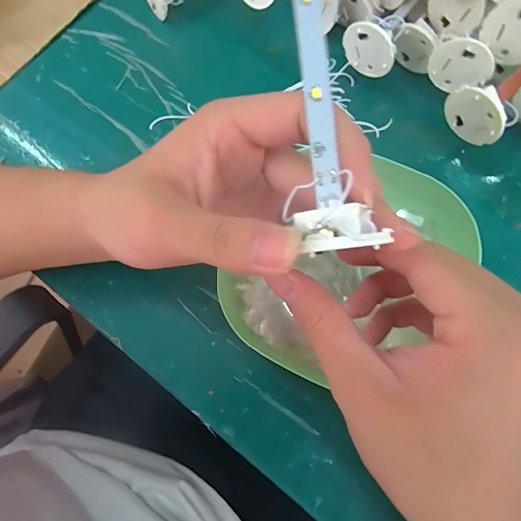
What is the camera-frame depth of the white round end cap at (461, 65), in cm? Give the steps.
Opposite edges: (427, 66), (495, 66)
Actual size across the line of sight ≈ 4.4 cm
Apparent size = 495 - 427 = 68 px
Focal length ≈ 370 px
Distance from the camera = focal length × actual size / apparent size = 370 × 4.4 / 68 = 23.9 cm
